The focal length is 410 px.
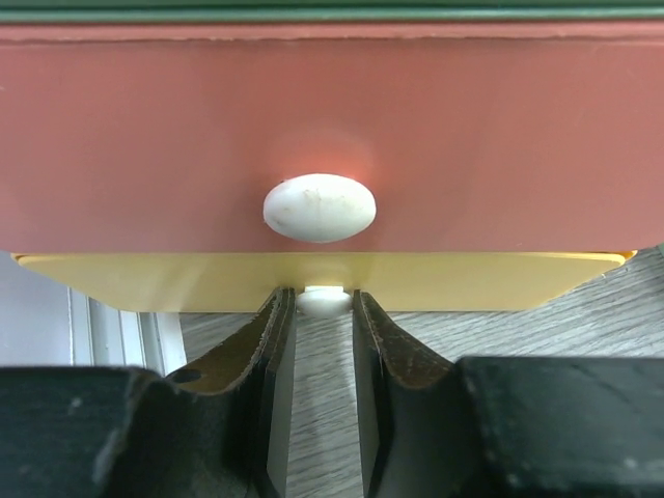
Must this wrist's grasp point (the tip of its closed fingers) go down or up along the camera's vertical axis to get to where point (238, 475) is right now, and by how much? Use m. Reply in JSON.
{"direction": "down", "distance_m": 0.018}

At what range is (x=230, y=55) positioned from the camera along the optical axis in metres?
0.064

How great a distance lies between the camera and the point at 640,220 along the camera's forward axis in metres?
0.102

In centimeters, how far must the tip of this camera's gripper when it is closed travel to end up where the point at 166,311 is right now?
7.5

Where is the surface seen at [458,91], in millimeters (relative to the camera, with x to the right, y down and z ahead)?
(22, -28, 71)

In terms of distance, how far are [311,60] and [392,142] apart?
2.4 centimetres

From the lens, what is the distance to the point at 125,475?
3.2 cm

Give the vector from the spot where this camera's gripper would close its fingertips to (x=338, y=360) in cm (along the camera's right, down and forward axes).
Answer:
(0.6, 3.0, 3.0)

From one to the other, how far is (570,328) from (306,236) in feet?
0.486

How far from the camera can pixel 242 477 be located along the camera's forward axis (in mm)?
68

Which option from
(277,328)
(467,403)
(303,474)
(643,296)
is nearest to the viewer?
(467,403)

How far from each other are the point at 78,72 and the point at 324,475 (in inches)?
6.18

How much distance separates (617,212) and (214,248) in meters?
0.106

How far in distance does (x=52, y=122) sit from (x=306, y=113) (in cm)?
4.8

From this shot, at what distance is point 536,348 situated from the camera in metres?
0.180

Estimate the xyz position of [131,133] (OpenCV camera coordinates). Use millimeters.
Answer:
(-40, -23, 79)

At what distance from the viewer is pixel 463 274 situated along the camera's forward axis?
138 mm

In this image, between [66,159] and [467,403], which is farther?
[66,159]

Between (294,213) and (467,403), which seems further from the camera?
(294,213)

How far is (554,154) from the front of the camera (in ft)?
0.274

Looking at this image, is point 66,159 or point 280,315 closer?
point 66,159

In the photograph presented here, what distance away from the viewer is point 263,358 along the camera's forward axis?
85 mm

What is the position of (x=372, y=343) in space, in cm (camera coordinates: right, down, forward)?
(0.9, 2.1, 9.3)

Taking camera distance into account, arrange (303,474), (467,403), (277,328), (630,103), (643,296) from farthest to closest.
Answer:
(643,296) → (303,474) → (277,328) → (630,103) → (467,403)

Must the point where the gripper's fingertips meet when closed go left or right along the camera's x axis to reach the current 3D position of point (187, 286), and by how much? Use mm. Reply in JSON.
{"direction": "left", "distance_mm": 49}

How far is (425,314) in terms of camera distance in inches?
7.32

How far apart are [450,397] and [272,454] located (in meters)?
0.058
